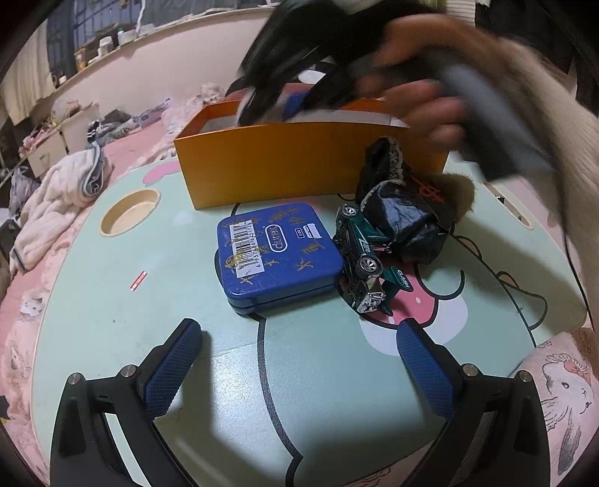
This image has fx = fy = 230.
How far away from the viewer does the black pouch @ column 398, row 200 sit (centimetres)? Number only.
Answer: 12.7
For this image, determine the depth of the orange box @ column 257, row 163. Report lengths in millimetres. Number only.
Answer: 162
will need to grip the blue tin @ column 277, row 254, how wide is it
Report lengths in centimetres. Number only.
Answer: 6.3
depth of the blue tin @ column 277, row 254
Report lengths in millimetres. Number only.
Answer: 121
